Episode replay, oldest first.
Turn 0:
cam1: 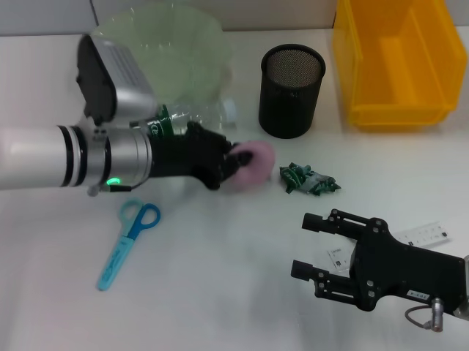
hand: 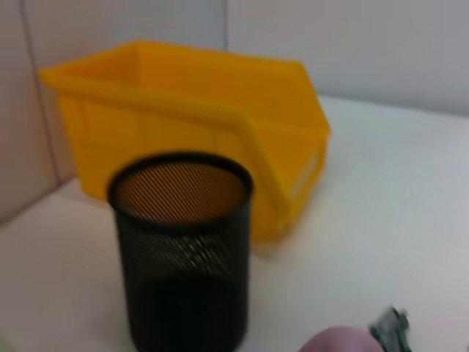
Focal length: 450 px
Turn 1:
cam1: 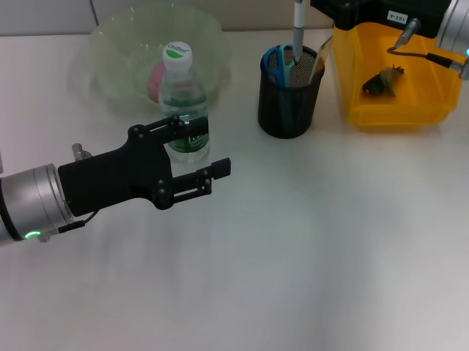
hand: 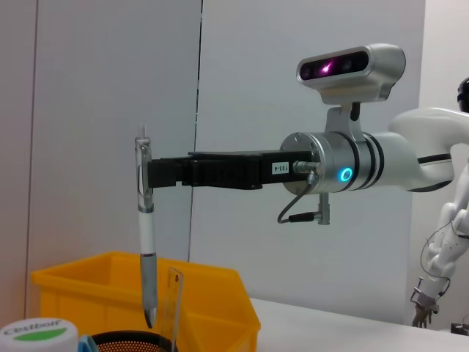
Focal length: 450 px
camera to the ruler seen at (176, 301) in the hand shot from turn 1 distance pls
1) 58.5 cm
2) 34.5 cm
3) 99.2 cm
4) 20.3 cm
2) 34.5 cm
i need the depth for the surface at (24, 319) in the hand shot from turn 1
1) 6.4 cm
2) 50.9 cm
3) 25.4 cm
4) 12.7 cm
2) 50.9 cm
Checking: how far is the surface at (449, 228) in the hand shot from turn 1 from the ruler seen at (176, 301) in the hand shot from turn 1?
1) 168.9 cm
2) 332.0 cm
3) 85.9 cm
1) 168.9 cm
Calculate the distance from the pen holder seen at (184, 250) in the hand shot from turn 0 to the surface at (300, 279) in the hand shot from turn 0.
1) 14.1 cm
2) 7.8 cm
1) 14.1 cm
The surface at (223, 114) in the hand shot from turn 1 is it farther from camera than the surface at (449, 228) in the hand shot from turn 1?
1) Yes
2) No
2) No
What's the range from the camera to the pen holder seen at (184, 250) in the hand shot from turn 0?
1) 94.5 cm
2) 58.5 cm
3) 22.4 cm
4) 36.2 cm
3) 22.4 cm
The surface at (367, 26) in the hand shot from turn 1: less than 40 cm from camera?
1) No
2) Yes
1) No
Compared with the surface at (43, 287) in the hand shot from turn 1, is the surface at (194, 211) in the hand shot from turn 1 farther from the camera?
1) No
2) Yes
2) Yes
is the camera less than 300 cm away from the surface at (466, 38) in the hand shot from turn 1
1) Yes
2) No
1) Yes
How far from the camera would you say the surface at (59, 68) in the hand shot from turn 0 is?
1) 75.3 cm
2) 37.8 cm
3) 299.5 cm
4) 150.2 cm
2) 37.8 cm
